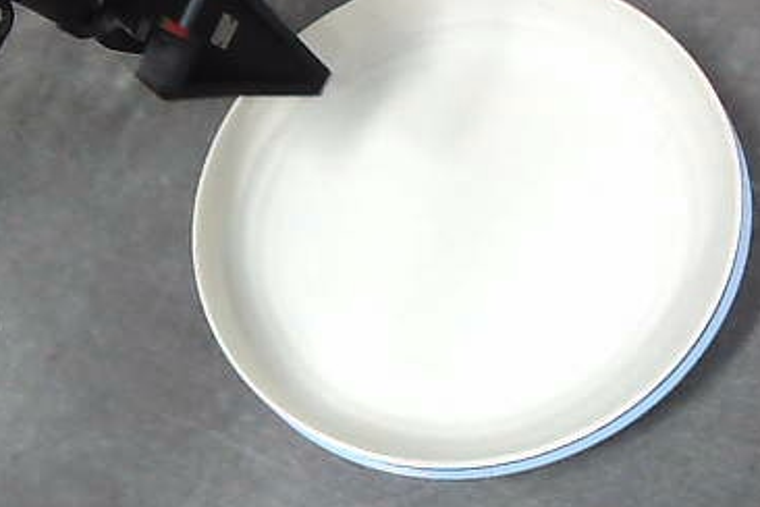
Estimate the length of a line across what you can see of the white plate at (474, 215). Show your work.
Actual size ≈ 20.3 cm
Edge pixels: (284, 420), (663, 29)
Apparent size = √((663 − 284)² + (420 − 29)²) = 545 px
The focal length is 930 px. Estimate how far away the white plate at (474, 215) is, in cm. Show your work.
Depth = focal length × actual size ÷ apparent size = 930 × 20.3 ÷ 545 = 34.6 cm
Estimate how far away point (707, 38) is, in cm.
37.6
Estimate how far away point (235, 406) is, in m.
0.389
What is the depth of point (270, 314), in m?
0.382
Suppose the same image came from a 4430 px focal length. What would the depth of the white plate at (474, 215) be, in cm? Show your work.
Depth = focal length × actual size ÷ apparent size = 4430 × 20.3 ÷ 545 = 165.0 cm
